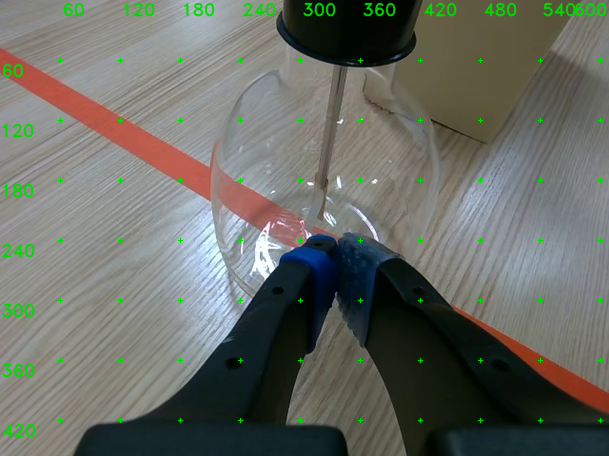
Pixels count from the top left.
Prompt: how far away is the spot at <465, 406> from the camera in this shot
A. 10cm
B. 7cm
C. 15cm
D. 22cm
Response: B

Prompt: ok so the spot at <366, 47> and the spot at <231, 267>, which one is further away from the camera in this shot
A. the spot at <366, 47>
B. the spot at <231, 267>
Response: B

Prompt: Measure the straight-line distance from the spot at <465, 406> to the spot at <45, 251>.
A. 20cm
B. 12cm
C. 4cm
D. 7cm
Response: A

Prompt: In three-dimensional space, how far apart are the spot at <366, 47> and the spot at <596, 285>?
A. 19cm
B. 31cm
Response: A

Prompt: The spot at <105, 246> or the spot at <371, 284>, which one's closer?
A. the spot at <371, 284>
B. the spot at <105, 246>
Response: A

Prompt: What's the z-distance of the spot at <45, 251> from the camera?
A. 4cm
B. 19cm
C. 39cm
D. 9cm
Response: B

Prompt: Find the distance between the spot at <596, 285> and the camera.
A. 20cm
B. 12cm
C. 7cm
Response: A

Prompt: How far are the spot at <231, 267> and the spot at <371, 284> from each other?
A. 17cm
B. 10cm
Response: B

